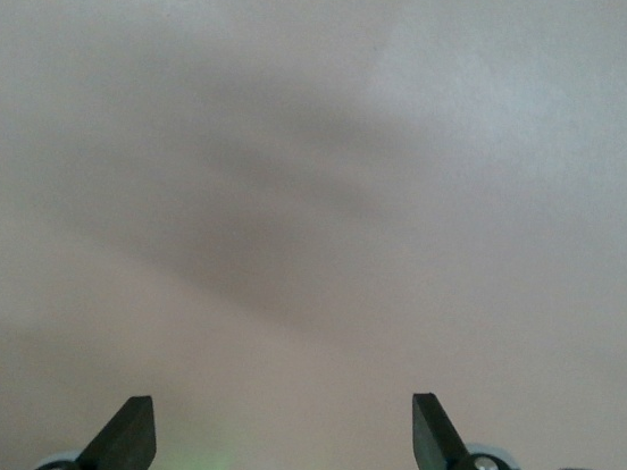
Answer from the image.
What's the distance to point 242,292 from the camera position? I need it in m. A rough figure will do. 0.59 metres
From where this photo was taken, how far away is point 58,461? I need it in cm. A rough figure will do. 11 centimetres
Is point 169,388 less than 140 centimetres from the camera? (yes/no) Yes
